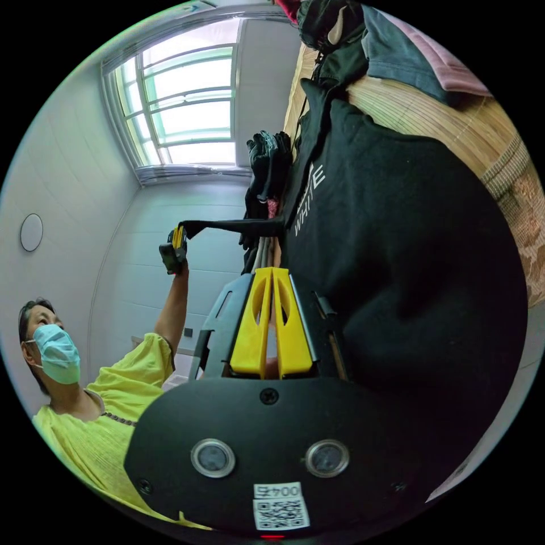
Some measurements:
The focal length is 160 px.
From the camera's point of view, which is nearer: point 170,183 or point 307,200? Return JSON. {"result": "point 307,200"}
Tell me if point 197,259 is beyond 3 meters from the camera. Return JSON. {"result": false}
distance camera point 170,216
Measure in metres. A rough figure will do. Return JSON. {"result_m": 2.8}
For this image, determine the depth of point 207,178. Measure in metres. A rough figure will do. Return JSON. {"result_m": 3.1}
